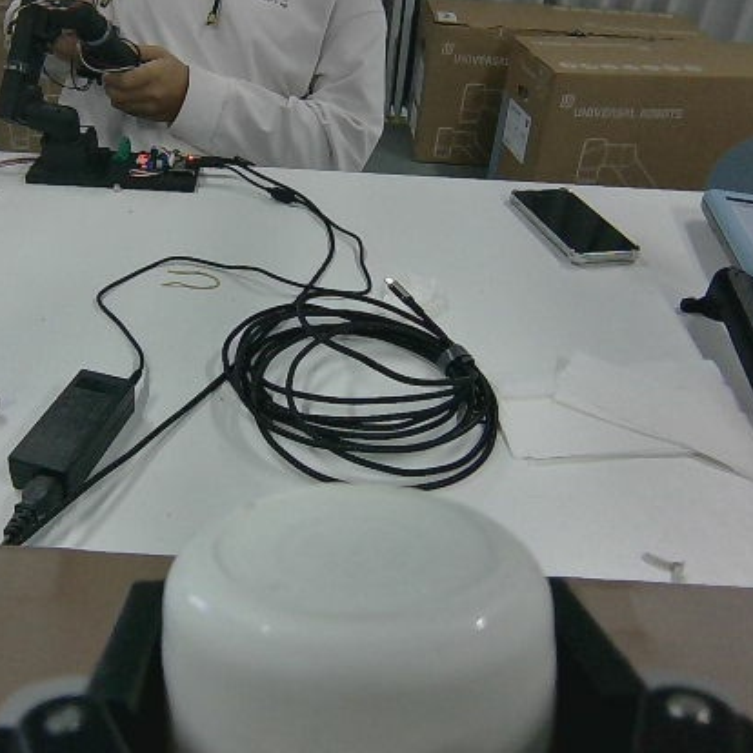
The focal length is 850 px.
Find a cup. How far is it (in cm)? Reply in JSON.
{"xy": [342, 617], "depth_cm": 10.8}
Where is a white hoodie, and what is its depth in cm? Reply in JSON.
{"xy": [286, 90], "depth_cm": 123.2}
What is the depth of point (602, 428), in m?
0.66
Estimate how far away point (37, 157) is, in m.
1.00
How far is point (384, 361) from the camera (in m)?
0.72
